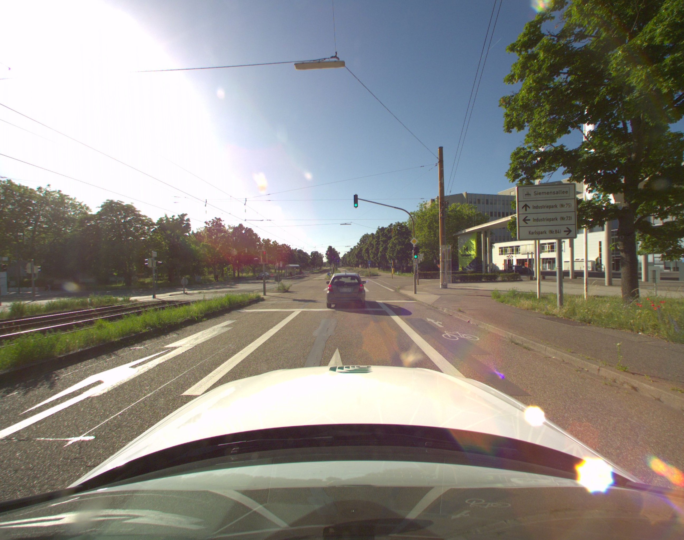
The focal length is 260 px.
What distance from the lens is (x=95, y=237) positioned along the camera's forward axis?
114ft

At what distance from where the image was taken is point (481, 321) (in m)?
7.22

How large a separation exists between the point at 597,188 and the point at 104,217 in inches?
1986

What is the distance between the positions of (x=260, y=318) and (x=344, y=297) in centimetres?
334

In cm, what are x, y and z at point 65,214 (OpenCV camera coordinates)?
(-4644, -879, 4230)

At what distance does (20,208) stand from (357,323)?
5984 centimetres

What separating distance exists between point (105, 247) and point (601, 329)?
50.9 metres

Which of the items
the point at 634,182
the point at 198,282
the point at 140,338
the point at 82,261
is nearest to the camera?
the point at 140,338

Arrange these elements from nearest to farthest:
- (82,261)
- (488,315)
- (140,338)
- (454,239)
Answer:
(140,338)
(488,315)
(82,261)
(454,239)

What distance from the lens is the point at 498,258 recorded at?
76520 millimetres

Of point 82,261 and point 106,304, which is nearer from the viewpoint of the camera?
point 106,304

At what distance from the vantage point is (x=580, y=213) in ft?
33.6

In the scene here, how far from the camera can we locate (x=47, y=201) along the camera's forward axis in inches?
1642

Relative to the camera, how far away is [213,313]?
943 centimetres

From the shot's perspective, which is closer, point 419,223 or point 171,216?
point 171,216

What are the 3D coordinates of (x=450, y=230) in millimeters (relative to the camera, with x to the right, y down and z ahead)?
(21629, -7828, 53638)

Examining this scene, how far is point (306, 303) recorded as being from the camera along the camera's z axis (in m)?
12.8

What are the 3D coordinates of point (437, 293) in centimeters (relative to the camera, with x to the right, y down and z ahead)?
(594, 160, 1672)

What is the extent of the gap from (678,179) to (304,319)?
474 inches

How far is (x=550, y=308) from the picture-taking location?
352 inches

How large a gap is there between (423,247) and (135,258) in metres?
48.9

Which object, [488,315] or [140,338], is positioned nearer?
[140,338]

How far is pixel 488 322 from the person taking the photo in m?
7.03
